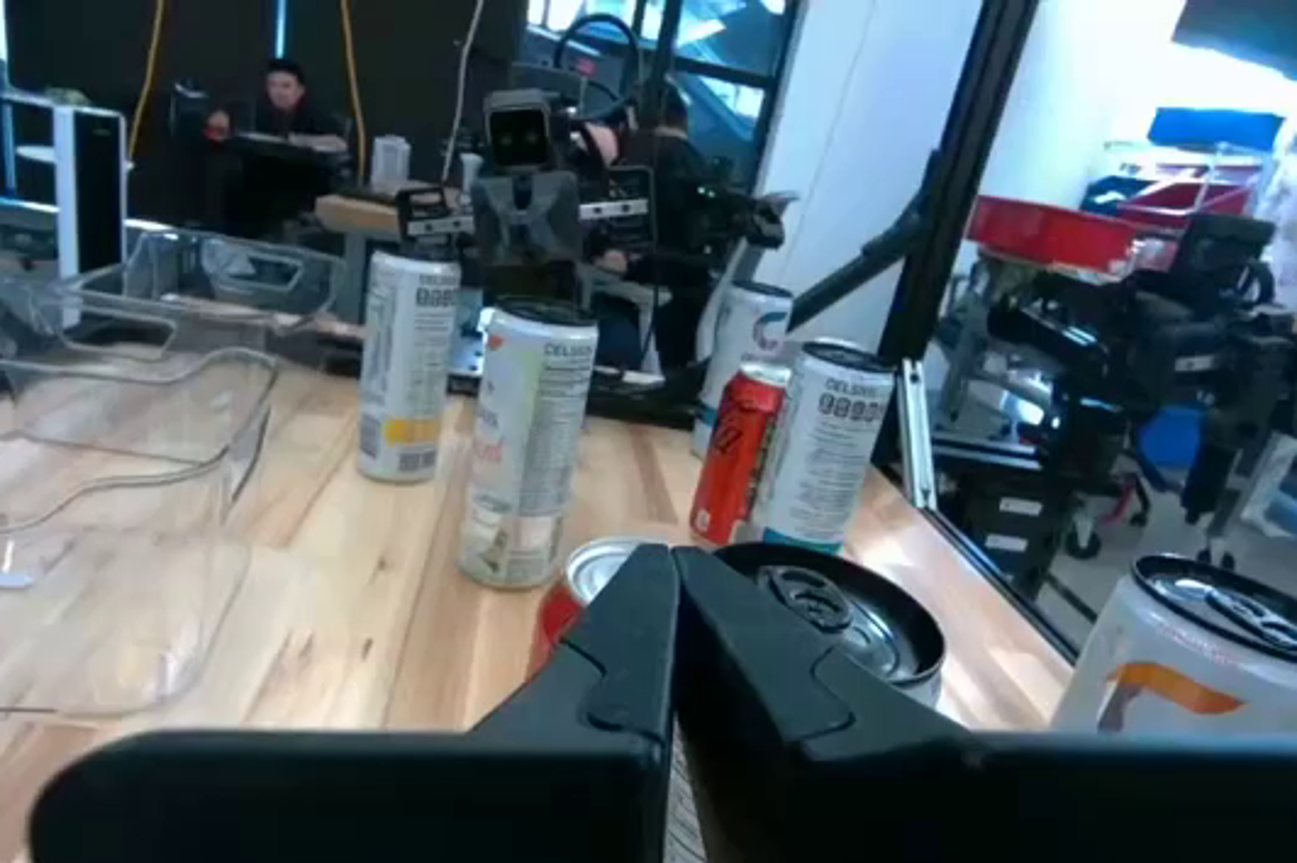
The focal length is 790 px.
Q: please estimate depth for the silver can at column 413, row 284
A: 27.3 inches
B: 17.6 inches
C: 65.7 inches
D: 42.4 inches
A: B
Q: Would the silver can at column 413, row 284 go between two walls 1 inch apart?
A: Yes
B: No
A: B
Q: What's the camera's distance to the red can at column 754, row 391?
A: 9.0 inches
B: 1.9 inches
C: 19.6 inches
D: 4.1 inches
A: C
